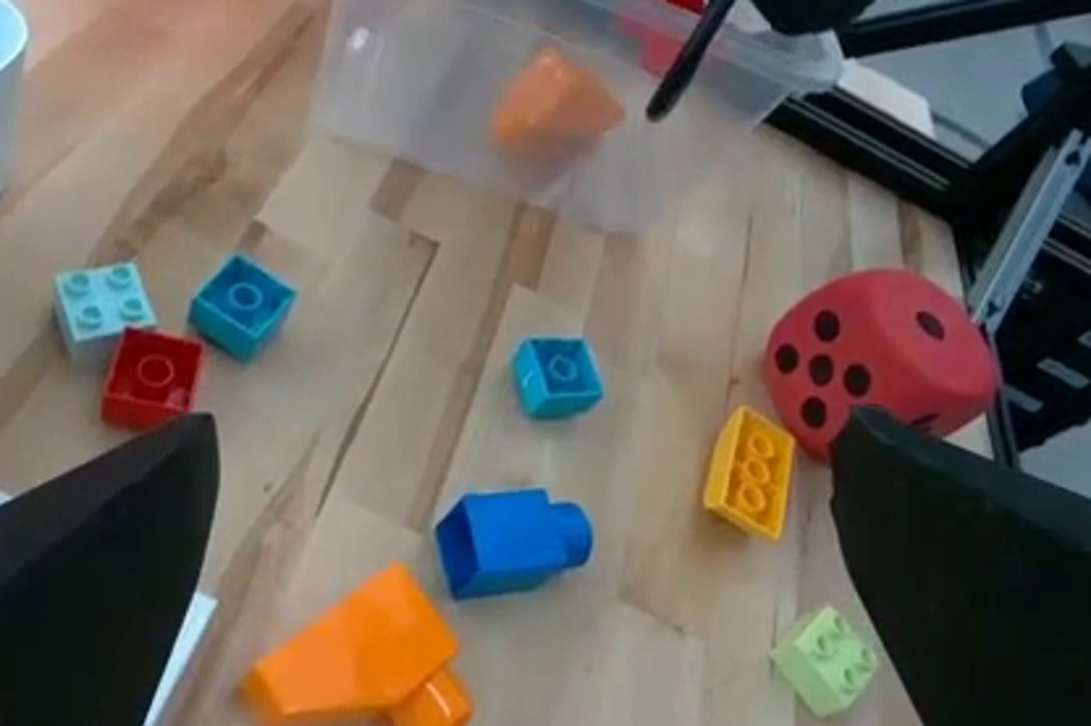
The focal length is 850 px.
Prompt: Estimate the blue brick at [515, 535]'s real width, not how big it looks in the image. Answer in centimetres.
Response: 3.8 centimetres

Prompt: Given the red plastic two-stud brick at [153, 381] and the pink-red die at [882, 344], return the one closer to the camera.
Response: the red plastic two-stud brick

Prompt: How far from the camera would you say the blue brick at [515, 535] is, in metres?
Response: 0.326 metres

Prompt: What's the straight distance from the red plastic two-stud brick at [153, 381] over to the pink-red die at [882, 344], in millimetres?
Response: 336 millimetres

